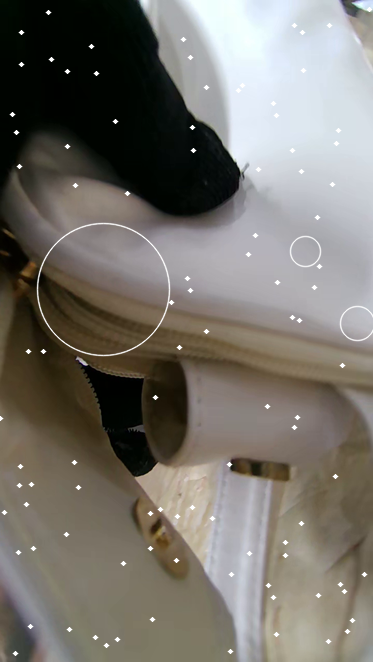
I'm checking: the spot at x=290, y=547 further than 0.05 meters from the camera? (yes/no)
Yes.

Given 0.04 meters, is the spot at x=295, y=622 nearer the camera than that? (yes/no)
No.

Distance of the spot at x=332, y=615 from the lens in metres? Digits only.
0.072

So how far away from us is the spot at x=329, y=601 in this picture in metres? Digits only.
0.075

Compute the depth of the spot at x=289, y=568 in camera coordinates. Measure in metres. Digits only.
0.091

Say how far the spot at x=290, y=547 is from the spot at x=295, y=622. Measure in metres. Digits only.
0.018

